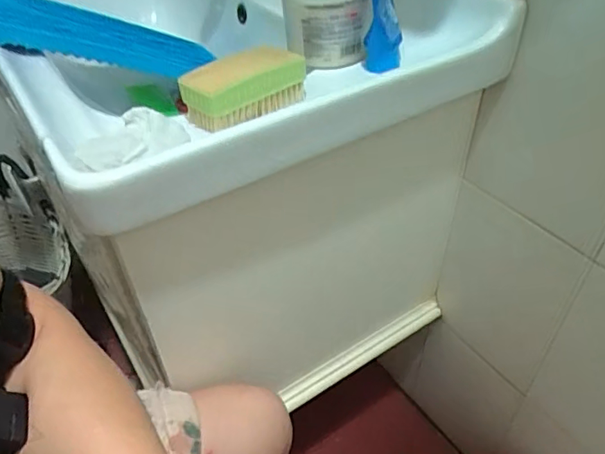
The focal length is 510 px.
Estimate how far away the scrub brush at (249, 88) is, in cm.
49.4
